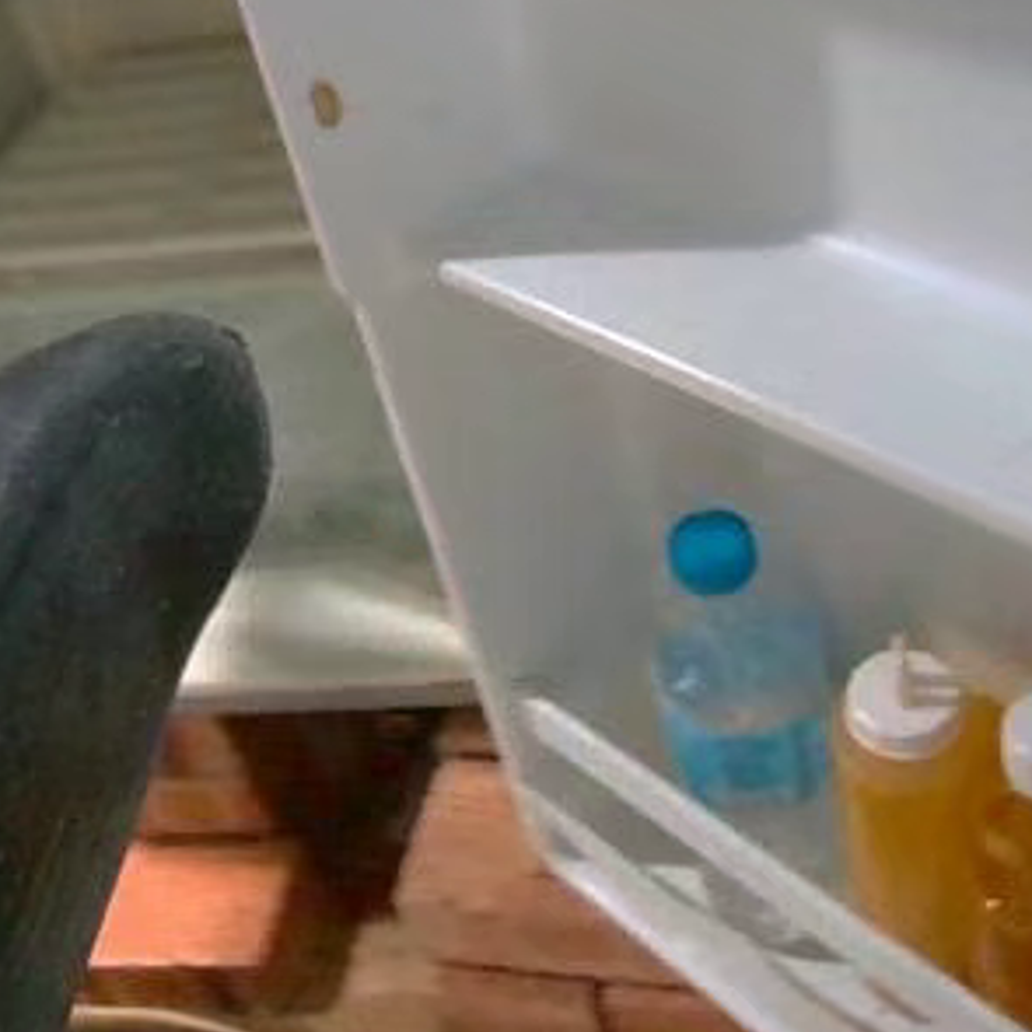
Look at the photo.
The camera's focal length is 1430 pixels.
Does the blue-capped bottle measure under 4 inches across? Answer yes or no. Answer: Yes.
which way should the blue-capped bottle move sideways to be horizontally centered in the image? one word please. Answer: left
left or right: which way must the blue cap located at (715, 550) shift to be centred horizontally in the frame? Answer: left
